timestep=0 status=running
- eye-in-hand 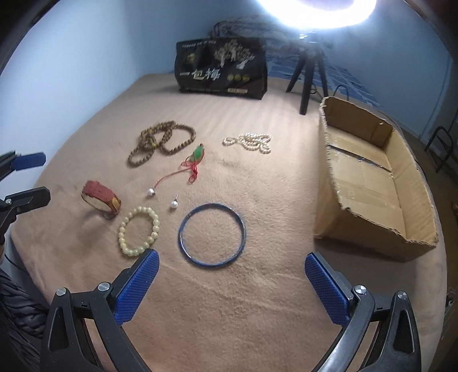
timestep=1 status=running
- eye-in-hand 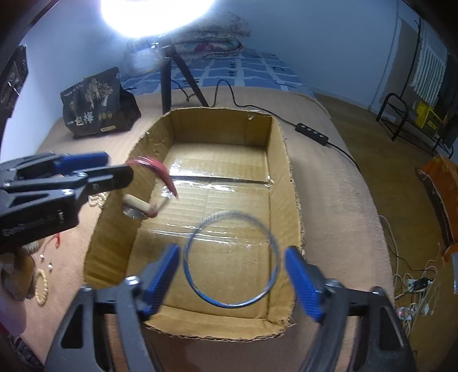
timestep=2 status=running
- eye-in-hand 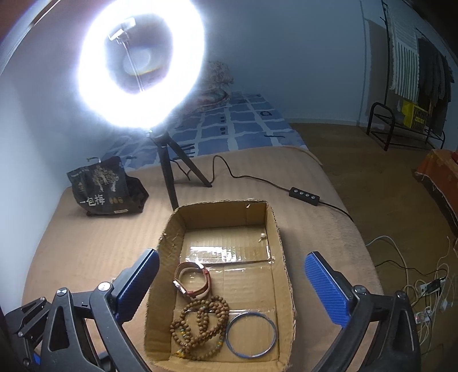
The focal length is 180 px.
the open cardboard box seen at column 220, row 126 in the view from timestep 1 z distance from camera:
25.5 cm
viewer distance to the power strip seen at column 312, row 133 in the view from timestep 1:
30.1 cm
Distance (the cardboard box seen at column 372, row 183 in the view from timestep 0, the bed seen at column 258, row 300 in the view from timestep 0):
23.6 cm
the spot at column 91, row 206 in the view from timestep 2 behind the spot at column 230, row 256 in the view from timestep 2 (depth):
10.0 cm
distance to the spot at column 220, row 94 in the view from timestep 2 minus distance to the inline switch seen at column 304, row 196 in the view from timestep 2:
57.4 cm
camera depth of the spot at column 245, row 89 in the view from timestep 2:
134.0 cm
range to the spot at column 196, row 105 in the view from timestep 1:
37.9 cm
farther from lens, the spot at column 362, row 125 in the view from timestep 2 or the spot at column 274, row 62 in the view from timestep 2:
the spot at column 362, row 125 in the view from timestep 2
